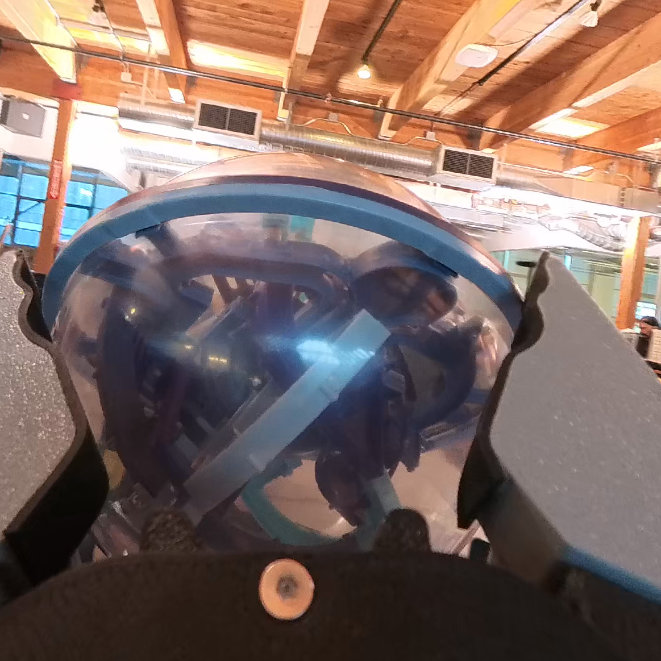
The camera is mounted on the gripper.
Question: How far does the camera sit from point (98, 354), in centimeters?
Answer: Point (98, 354) lies at roughly 11.9 centimeters from the camera.

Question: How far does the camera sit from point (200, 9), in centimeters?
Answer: Point (200, 9) lies at roughly 363.5 centimeters from the camera.

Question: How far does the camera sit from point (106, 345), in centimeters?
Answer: Point (106, 345) lies at roughly 11.9 centimeters from the camera.

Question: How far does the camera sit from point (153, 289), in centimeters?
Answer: Point (153, 289) lies at roughly 11.6 centimeters from the camera.

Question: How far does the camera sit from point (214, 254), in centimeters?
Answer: Point (214, 254) lies at roughly 11.3 centimeters from the camera.

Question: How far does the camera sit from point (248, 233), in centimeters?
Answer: Point (248, 233) lies at roughly 11.1 centimeters from the camera.

